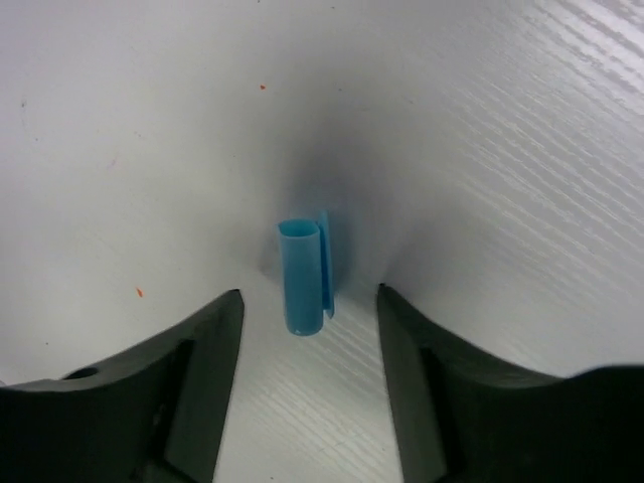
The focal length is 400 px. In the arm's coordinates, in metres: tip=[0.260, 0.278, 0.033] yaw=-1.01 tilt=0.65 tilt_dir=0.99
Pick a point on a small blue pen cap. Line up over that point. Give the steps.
Small blue pen cap: at (304, 277)
Spot straight below the gripper: (310, 295)
Gap right in the image: about 0.001 m
Gap up in the image: about 0.010 m
Image right, in the arm's axes = (cos(yaw), sin(yaw)) = (cos(-1.01), sin(-1.01)) = (0.532, -0.847)
Image up, in the arm's axes = (-sin(yaw), cos(yaw)) = (0.847, 0.532)
Move = gap right * image right + gap up * image up = 0.001 * (0.532, -0.847) + 0.010 * (0.847, 0.532) = (0.009, 0.004) m
Target = tip + move = (0.260, 0.278) + (0.009, 0.004) = (0.269, 0.282) m
Distance to move = sqrt(0.009^2 + 0.004^2) = 0.010 m
Lined up before moving (within 0.02 m)? 0.010 < 0.02, so yes
